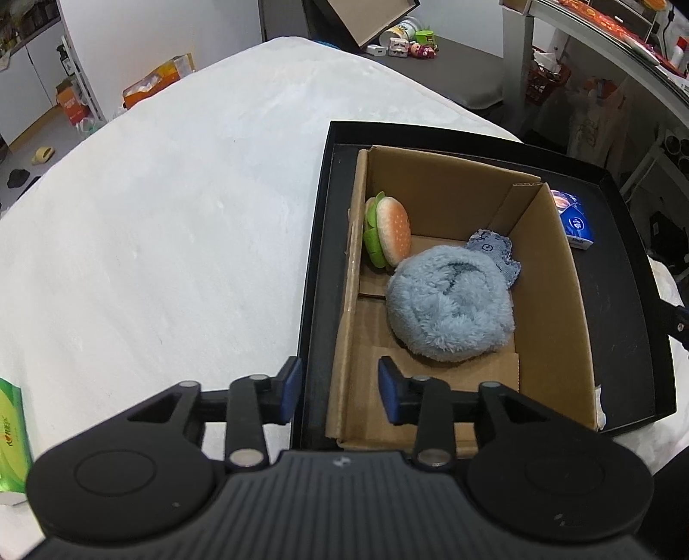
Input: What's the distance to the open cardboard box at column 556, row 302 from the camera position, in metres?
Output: Looks like 0.185 metres.
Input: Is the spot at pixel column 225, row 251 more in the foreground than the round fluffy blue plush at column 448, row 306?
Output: no
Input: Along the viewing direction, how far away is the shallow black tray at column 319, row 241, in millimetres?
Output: The depth is 283 millimetres.
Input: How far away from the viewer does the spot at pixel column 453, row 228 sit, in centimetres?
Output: It's 27.0 centimetres away.
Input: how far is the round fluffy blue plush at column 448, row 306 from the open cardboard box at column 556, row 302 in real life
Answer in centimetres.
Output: Looks like 8.1 centimetres.
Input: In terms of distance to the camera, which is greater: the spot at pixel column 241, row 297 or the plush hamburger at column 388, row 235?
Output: I'd go with the spot at pixel column 241, row 297.
